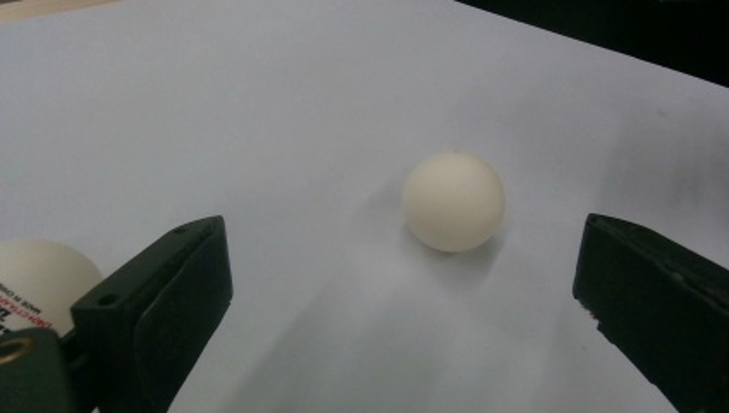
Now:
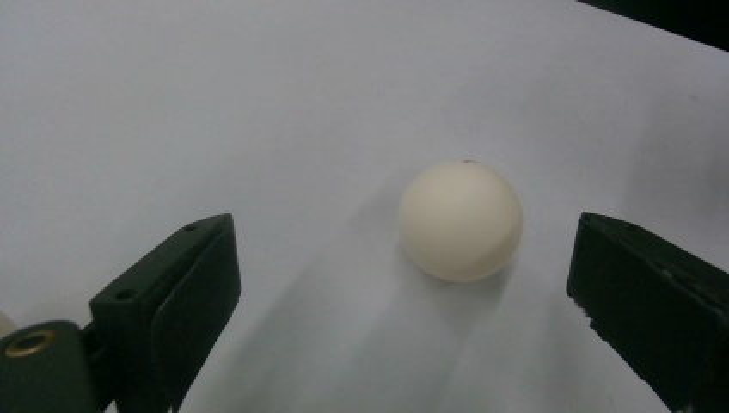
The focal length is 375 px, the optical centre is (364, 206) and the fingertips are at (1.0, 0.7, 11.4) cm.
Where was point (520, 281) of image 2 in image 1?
[507, 256]
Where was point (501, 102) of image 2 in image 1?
[491, 116]
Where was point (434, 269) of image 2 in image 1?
[434, 241]
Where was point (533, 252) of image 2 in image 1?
[519, 235]
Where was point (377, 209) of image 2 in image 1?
[384, 200]
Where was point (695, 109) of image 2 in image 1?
[663, 123]
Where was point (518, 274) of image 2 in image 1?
[505, 250]
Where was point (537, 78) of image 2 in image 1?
[523, 97]
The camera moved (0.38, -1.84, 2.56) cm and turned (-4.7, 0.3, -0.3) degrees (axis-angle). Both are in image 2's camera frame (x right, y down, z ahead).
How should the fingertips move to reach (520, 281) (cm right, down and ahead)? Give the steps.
Same point in image 1: (507, 256)
Lens distortion: small
Without the rotation = (507, 256) rotated by (4.7, -0.3, 0.3) degrees = (504, 226)
Disparity in y = 226 - 281 = -55 px
Pixels from centre = 226 - 206 = 20 px
Depth = (focal length * move down - pixels from centre * move ahead) / disparity = (375 * (-1.84) - 20 * 2.56) / (-55) = (-690 - 51.2) / (-55) = -741.2 / (-55) = 13.5 cm
Right of the camera = (x - centre x) * depth / focal length = (520 - 364) * 13.5 / 375 = 5.6 cm
Down from the camera = (y - centre y) * depth / focal length = (281 - 206) * 13.5 / 375 = 2.7 cm
From the fingertips = (right, down, depth) - fingertips = (5.6, 2.7, 13.5) - (1.0, 0.7, 11.4) = (4.6, 2.0, 2.1) cm
Between the fingers? no
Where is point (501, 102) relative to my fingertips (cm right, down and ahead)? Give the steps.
Same point in image 1: (491, 116)
Lens distortion: small
Without the rotation = (491, 116) rotated by (4.7, -0.3, 0.3) degrees = (492, 84)
Disparity in y = 84 - 102 = -18 px
Pixels from centre = 84 - 206 = -122 px
Depth = (focal length * move down - pixels from centre * move ahead) / disparity = (375 * (-1.84) - (-122) * 2.56) / (-18) = (-690 - (-312.32)) / (-18) = -377.68 / (-18) = 21.0 cm
Right of the camera = (x - centre x) * depth / focal length = (501 - 364) * 21.0 / 375 = 7.7 cm
Down from the camera = (y - centre y) * depth / focal length = (102 - 206) * 21.0 / 375 = -5.8 cm
From the fingertips = (right, down, depth) - fingertips = (7.7, -5.8, 21.0) - (1.0, 0.7, 11.4) = (6.7, -6.5, 9.6) cm
Between the fingers? no
